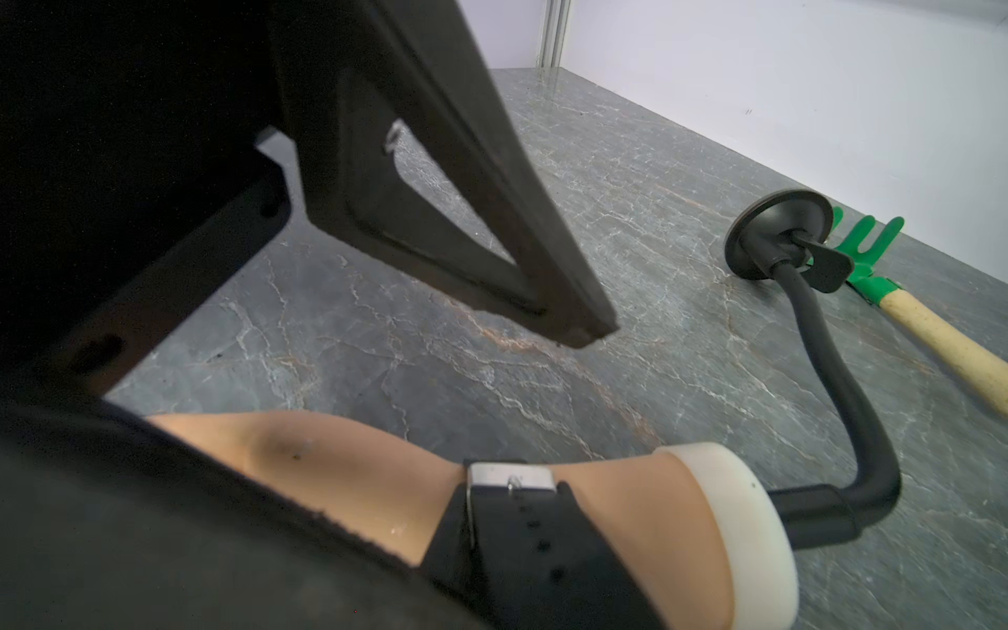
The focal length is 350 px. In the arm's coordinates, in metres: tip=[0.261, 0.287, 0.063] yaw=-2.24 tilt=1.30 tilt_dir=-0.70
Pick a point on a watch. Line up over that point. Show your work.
Watch: pixel (524, 539)
Going straight down, the gripper lands at: (495, 563)
Gap right in the image ~ 0.000 m
Gap up in the image ~ -0.016 m (measured in the arm's xy plane; from this camera angle, the point appears above the landing spot)
Image right, in the arm's axes = (cos(yaw), sin(yaw)) = (cos(-2.24), sin(-2.24)) = (-0.620, -0.784)
Image up, in the arm's axes = (-sin(yaw), cos(yaw)) = (0.784, -0.620)
Move = gap right * image right + gap up * image up = 0.000 * (-0.620, -0.784) + (-0.016) * (0.784, -0.620) = (-0.013, 0.010) m
Goal = tip + move = (0.261, 0.287) + (-0.013, 0.010) = (0.248, 0.297) m
Distance to move = sqrt((-0.013)**2 + 0.010**2) = 0.016 m
Lined up to begin with (within 0.02 m)? 0.016 < 0.02, so yes
